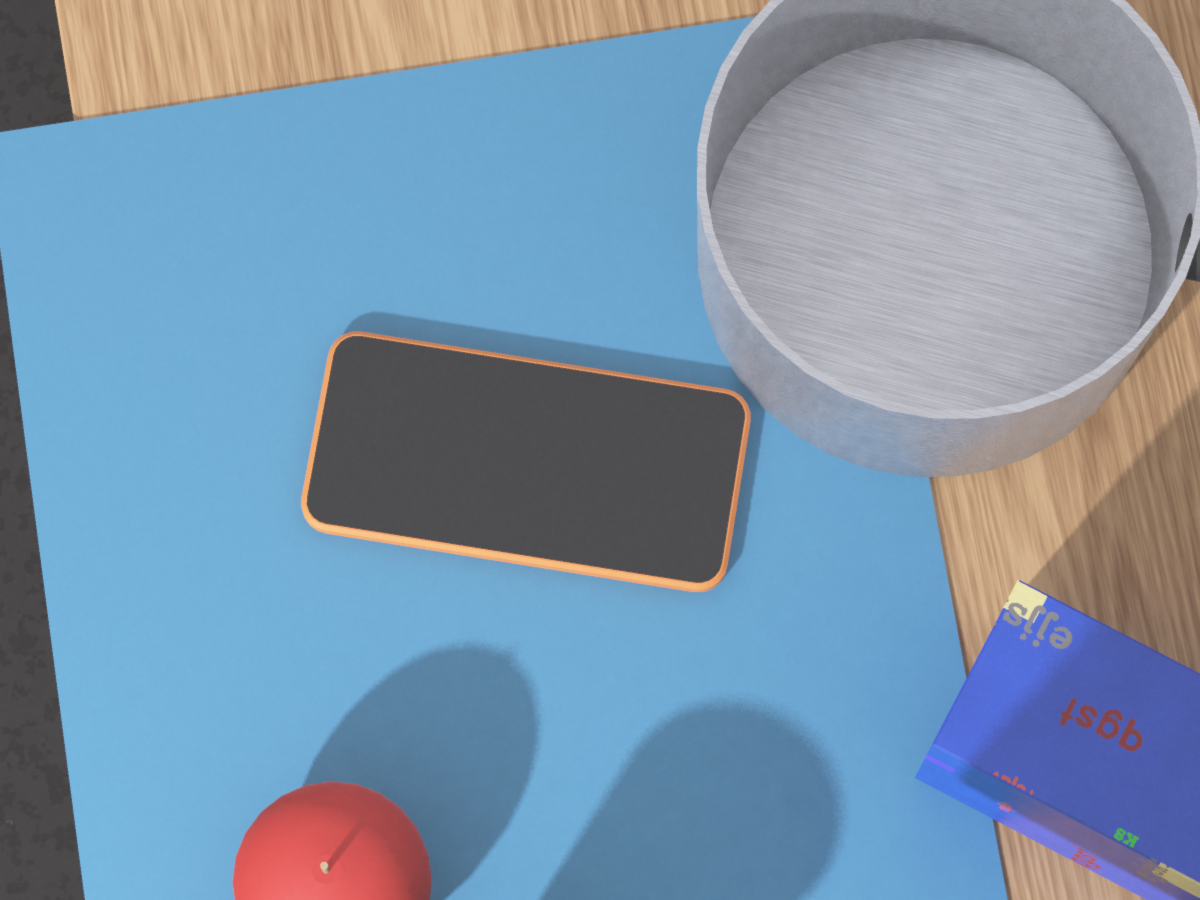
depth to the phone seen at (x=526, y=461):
4 feet
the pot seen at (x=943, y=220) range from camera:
4 feet
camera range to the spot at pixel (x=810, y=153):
5 feet
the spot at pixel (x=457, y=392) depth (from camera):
4 feet
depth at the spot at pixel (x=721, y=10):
5 feet
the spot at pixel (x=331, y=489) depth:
4 feet
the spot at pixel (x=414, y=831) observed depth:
4 feet
